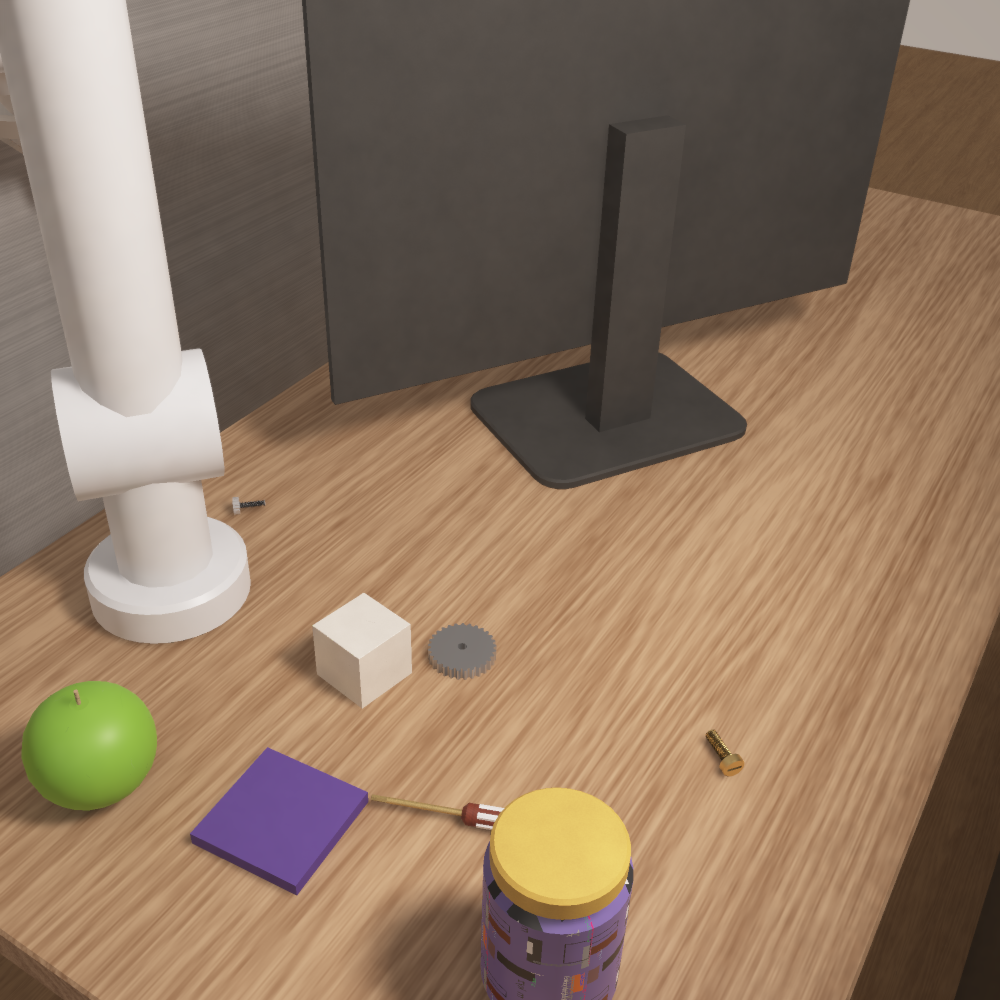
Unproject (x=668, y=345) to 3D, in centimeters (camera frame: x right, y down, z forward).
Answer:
(17.5, -16.0, 118.2)

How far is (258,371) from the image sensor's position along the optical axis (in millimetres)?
1478

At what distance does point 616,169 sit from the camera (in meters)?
0.891

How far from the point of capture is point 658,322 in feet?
3.239

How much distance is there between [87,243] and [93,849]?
1.153 ft

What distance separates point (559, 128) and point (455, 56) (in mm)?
108

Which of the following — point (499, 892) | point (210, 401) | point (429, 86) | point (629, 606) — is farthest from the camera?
point (629, 606)

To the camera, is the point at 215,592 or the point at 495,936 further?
the point at 215,592

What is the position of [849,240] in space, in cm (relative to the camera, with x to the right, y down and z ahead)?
(33.2, -24.6, 108.1)

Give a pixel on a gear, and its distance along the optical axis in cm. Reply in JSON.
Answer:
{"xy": [462, 651], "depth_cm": 79.7}

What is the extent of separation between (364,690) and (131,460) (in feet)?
0.695

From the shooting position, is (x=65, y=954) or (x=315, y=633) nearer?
(x=65, y=954)

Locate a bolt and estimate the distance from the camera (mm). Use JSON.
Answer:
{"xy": [245, 504], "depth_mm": 929}

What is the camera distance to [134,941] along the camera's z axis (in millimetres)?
621

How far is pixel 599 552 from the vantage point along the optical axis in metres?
0.903

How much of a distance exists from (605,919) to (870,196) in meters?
1.251

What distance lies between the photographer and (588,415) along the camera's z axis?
103.7cm

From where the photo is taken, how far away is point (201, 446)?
738 millimetres

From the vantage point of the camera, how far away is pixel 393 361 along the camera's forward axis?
91.2 cm
